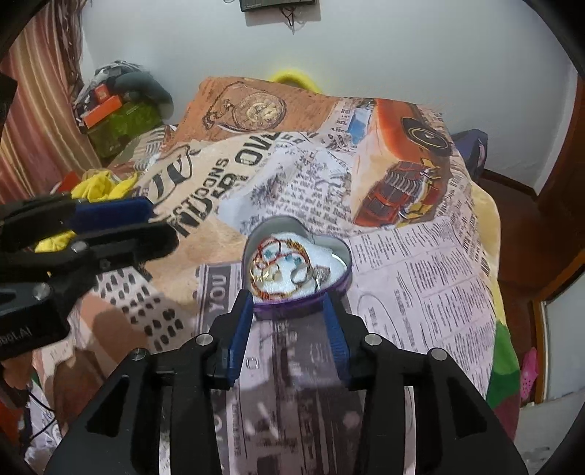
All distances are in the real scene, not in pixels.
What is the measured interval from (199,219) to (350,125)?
0.465 meters

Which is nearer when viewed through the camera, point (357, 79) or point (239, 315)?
point (239, 315)

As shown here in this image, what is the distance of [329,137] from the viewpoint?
1.287 ft

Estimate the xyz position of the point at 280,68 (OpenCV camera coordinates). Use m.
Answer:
(-0.026, -0.988, 1.009)

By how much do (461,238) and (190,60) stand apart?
1.626m

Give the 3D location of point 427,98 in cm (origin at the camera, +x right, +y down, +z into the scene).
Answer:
(80.8, -81.6, 90.3)

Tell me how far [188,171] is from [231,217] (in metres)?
0.139

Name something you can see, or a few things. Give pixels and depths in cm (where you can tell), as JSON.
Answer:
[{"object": "red beaded bracelet", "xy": [272, 252]}, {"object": "charm", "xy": [311, 276], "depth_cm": 18.9}, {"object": "purple heart-shaped tin", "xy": [340, 285], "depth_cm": 18.2}, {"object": "bedspread", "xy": [421, 278], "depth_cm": 19.2}]

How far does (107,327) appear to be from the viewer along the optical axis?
149 millimetres

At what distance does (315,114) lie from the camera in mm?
516

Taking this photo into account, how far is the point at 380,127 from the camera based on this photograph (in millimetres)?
467

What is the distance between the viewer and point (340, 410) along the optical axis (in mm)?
125

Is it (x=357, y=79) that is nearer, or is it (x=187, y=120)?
(x=187, y=120)

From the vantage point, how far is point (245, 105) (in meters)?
0.478

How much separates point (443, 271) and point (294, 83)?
1.268m

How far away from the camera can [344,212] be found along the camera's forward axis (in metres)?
0.258

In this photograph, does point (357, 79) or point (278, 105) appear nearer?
point (278, 105)

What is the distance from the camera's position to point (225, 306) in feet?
0.656
